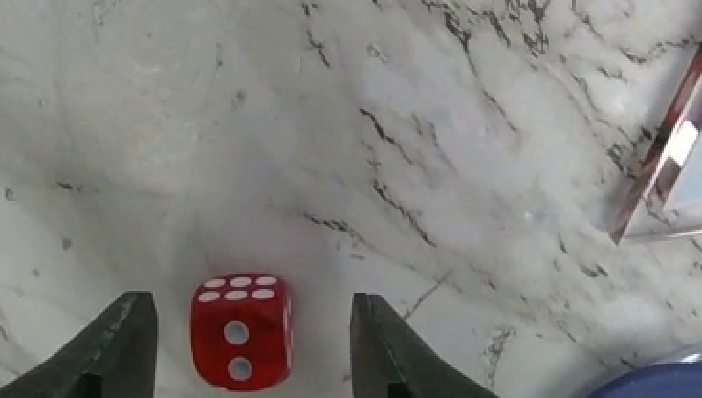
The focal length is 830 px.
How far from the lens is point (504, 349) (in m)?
0.168

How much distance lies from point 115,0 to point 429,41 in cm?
5.8

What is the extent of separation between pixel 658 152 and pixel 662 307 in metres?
0.031

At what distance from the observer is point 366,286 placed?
0.165m

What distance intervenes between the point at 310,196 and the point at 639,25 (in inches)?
2.62

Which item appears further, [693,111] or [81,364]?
[693,111]

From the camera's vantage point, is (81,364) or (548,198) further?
(548,198)

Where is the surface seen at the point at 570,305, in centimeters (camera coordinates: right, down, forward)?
(4.2, 2.1, 16.5)

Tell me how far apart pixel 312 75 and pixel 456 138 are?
2.9 centimetres

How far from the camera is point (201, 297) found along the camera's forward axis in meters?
0.152

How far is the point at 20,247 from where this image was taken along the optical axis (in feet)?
0.535

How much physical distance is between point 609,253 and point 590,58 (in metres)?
0.038

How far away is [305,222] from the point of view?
6.34 inches

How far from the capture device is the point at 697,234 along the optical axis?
0.517 ft

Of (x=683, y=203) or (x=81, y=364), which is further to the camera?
(x=683, y=203)

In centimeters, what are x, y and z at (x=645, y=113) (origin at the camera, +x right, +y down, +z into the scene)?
(5.3, -1.5, 15.5)

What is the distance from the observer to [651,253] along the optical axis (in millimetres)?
162

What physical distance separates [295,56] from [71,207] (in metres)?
0.054

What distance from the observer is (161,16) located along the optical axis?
0.150 metres

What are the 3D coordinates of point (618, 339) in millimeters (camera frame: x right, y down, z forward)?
(52, 28, 167)

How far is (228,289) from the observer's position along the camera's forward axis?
155 millimetres
